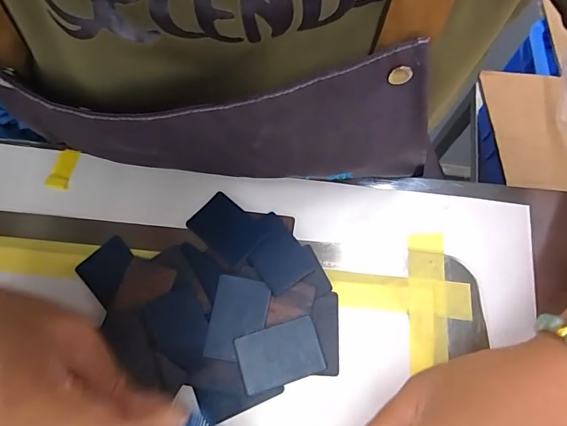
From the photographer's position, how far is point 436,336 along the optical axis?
0.842 ft

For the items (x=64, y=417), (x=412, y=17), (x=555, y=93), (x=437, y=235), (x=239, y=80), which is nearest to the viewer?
(x=64, y=417)

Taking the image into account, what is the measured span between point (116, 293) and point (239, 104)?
0.502 ft

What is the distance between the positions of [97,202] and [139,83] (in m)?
0.124

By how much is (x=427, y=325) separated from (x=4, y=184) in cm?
31.4

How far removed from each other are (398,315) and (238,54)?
0.188 meters

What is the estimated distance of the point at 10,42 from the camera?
0.206 metres

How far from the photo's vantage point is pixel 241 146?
0.230m

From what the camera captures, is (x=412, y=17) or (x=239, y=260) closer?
(x=412, y=17)

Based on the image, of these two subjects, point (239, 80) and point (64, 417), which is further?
point (239, 80)

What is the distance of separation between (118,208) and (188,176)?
0.187 ft

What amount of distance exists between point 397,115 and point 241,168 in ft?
0.325

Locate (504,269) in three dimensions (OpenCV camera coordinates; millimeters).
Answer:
(149, 38, 271)

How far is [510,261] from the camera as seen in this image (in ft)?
0.895

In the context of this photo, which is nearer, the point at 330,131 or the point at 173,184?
the point at 330,131

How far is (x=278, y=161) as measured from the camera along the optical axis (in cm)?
24.6

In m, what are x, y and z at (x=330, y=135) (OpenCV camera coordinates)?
(0.027, -0.045, 0.232)

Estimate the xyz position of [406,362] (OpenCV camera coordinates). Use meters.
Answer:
(0.078, 0.094, 0.254)

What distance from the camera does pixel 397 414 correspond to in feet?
0.647

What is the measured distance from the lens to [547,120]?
1.617 feet

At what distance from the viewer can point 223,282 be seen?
0.857 feet

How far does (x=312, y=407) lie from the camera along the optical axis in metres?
0.254

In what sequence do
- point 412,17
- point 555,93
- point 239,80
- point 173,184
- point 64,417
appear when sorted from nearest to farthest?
point 64,417, point 412,17, point 239,80, point 173,184, point 555,93
